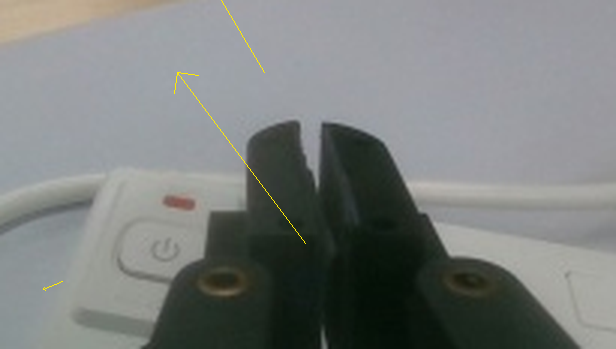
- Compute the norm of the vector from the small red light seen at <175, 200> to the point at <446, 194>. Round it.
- 7 cm
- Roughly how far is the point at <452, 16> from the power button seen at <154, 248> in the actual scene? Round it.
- 19 cm
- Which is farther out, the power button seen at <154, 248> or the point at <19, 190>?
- the point at <19, 190>
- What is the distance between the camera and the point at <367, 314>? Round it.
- 8 cm
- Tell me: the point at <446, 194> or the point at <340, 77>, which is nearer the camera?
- the point at <446, 194>
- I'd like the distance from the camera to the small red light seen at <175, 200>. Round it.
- 14 cm
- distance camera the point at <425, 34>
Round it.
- 26 cm
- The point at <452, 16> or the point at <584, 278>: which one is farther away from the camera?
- the point at <452, 16>
